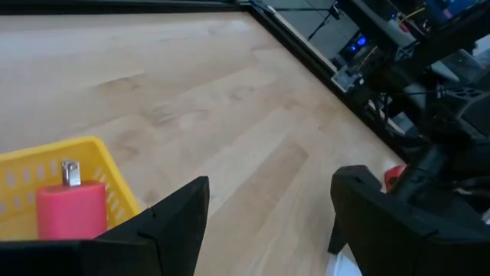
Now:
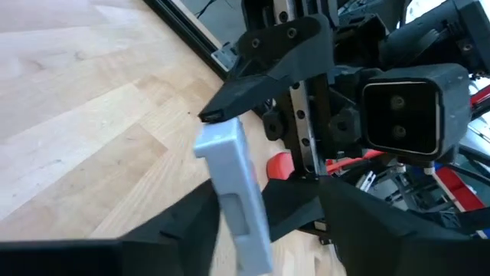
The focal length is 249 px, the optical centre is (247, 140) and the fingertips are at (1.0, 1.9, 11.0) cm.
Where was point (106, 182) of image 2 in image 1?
[278, 174]
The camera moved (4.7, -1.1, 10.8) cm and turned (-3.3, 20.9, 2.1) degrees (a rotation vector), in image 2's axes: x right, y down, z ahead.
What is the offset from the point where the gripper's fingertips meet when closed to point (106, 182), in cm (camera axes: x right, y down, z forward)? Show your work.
In image 1: (278, 174)
Lens distortion: small
With the camera's turn undone = (278, 174) rotated by (3.3, -20.9, -2.1) degrees = (187, 160)
Shift in x = 187 - 106 = 81 px
Pixels from centre = 187 - 247 = -60 px
Depth = (focal length · move right - pixels from centre · move ahead) / shift = (249 · 4.7 - (-60) · 10.8) / 81 = (1170.3 - (-648)) / 81 = 1818.3 / 81 = 22.4 cm
Right of the camera = (x - centre x) · depth / focal length = (106 - 247) · 22.4 / 249 = -12.7 cm
Down from the camera = (y - centre y) · depth / focal length = (182 - 140) · 22.4 / 249 = 3.8 cm
Offset = (right, down, depth) - fingertips = (-12.7, 3.8, 22.4) - (1.0, 1.9, 11.0) = (-13.7, 1.9, 11.4) cm
Between the fingers? no
